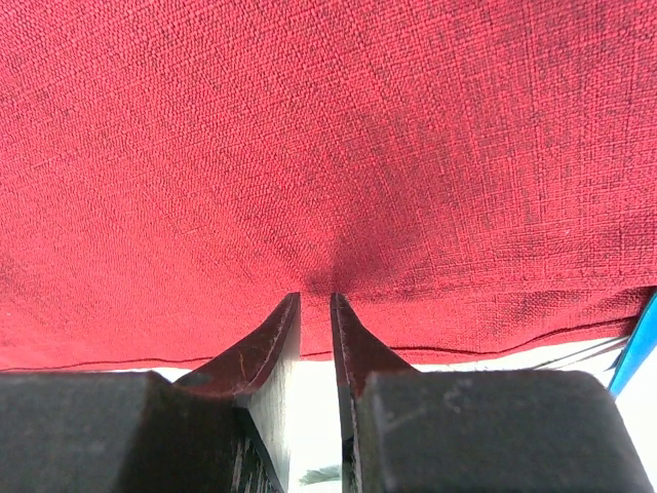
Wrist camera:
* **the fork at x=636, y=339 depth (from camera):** 0.15 meters.
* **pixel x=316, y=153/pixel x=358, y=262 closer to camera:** Pixel x=316, y=153.
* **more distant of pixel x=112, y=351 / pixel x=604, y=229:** Pixel x=112, y=351.
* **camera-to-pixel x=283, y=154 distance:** 0.11 meters.
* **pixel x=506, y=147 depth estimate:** 0.10 meters.
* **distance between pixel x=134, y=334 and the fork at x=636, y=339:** 0.22 meters.
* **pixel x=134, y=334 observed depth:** 0.20 meters.
